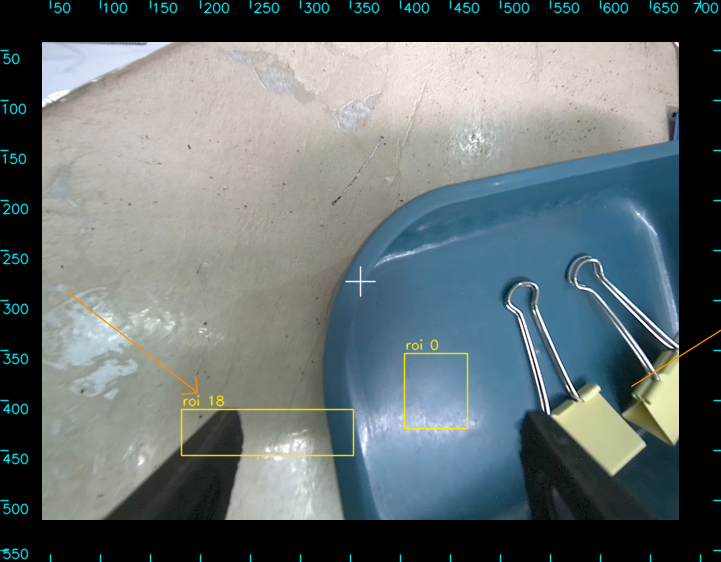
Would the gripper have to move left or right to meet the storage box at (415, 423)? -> Right
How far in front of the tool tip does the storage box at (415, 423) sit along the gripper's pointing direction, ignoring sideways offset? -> 38mm
